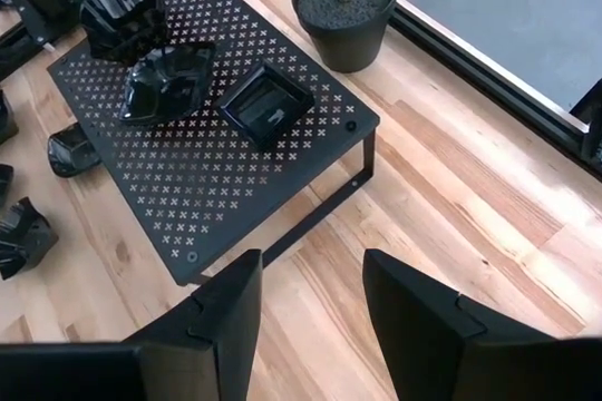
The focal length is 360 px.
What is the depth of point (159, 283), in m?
0.446
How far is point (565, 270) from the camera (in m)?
0.351
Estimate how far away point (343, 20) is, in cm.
41.0
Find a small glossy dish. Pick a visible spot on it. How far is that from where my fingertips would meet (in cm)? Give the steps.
Where the fingertips would meet: at (319, 263), depth ~ 10.9 cm
Small glossy dish: at (20, 240), depth ~ 47.4 cm
Forward = object depth - fingertip depth = 47.4 - 10.9 = 36.5 cm
Right of the fingertips ~ -36.0 cm
Down from the fingertips ~ 3.3 cm
Straight-line distance = sqrt(forward**2 + right**2 + down**2) = sqrt(36.5**2 + (-36.0)**2 + 3.3**2) = 51.4 cm
